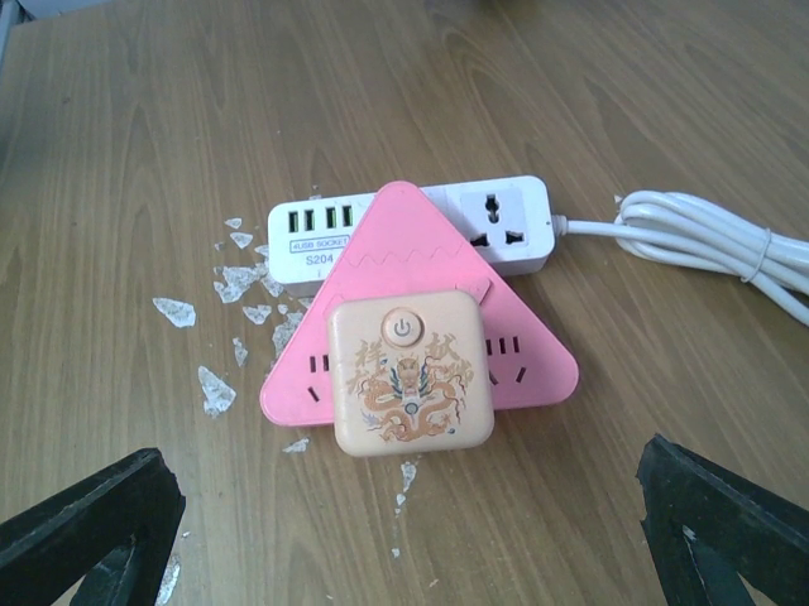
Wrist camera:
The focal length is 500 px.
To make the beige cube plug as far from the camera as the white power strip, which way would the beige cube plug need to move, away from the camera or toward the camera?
away from the camera
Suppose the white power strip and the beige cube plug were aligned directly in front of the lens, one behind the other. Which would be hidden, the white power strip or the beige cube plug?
the white power strip
